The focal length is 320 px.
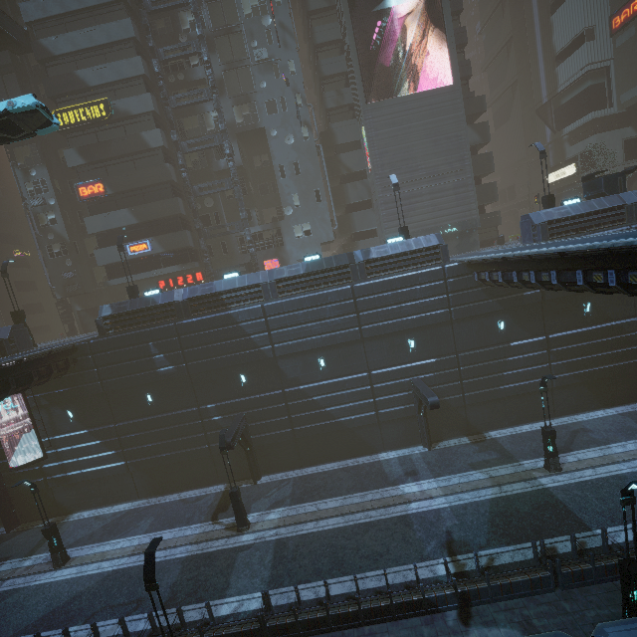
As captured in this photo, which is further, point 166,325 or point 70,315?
point 70,315

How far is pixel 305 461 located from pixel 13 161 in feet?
125

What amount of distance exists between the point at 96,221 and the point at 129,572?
91.5ft

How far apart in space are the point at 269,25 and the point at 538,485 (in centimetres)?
4187

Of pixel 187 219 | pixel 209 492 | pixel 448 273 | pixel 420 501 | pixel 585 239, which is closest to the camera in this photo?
pixel 585 239

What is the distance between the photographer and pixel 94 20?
27547mm

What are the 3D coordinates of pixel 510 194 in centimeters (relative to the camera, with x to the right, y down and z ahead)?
(3352, -2168, 5572)

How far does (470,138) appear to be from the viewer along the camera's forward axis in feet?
107

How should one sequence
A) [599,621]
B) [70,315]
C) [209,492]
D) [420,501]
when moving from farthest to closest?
1. [70,315]
2. [209,492]
3. [420,501]
4. [599,621]

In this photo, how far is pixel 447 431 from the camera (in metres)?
22.3

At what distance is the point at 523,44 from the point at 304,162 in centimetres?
4110

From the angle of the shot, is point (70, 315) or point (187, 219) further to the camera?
point (70, 315)

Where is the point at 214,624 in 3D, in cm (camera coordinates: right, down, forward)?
(-390, 1149, 1195)

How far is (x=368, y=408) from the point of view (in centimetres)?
2183

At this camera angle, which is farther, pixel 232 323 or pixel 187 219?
pixel 187 219

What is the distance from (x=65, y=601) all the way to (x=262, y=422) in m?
12.7

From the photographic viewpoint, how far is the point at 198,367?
2145cm

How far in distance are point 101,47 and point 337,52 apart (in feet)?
70.7

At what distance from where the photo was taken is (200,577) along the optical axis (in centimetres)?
1547

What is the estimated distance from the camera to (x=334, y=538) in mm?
16047

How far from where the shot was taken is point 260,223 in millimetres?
36344

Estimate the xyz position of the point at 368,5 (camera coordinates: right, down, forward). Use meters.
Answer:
(6.72, -41.83, 42.56)

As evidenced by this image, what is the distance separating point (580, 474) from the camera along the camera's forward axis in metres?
16.8
